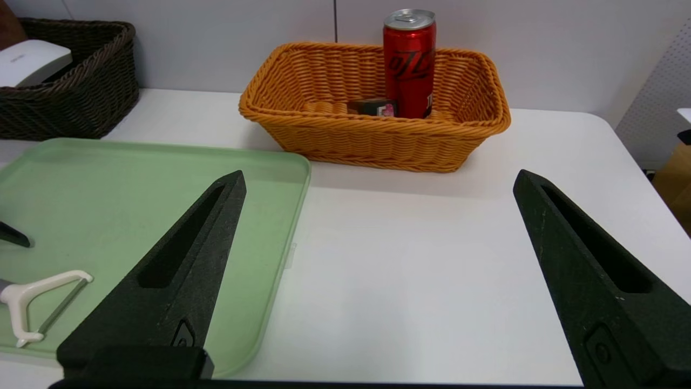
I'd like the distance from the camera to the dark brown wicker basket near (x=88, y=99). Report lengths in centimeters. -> 44.4 cm
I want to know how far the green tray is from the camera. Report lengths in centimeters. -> 39.0 cm
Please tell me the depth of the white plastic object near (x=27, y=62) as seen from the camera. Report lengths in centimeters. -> 47.5 cm
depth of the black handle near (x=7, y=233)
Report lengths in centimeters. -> 33.4 cm
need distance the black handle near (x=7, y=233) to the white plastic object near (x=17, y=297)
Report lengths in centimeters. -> 7.4 cm
